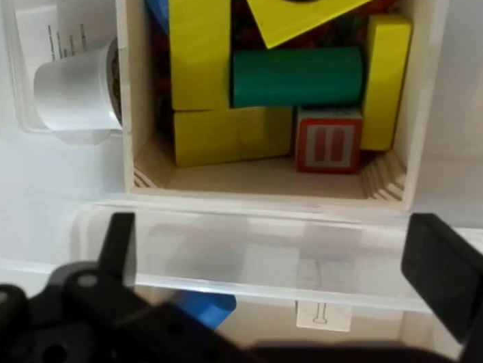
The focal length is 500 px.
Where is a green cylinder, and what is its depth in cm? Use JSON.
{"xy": [297, 76], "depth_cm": 24.1}
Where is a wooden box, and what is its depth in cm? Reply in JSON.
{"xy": [422, 100], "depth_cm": 21.0}
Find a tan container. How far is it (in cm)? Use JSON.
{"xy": [262, 326], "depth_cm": 34.4}
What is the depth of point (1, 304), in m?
0.103
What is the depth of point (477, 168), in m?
0.278
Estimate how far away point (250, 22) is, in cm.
25.5
